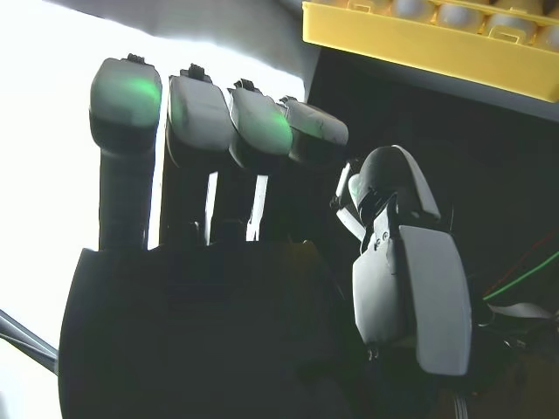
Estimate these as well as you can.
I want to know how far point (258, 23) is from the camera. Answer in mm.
437 mm
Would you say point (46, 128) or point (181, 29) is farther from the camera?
point (181, 29)
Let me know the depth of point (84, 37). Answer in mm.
283 mm
